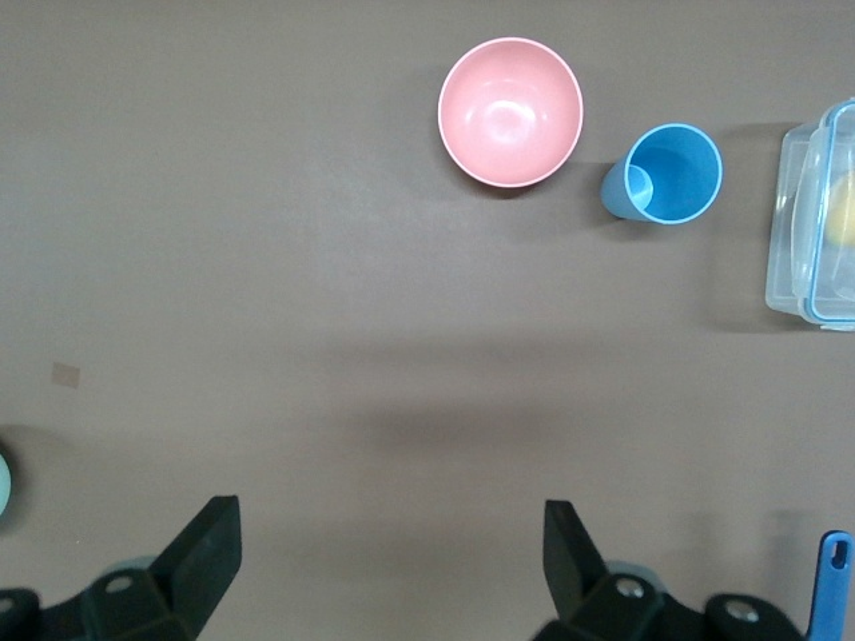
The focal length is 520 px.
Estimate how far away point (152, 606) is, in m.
0.101
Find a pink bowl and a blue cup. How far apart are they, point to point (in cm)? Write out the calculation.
Pink bowl: at (509, 96), depth ≈ 51.3 cm
Blue cup: at (665, 180), depth ≈ 51.0 cm
Difference in the image plane ≈ 17.6 cm
Depth difference = 51.3 - 51.0 = 0.3 cm
Total distance = √(difference in the image plane² + depth difference²) = √(17.6² + 0.3²) = 17.6 cm
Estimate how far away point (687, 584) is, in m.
0.588
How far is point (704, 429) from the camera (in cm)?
56.8
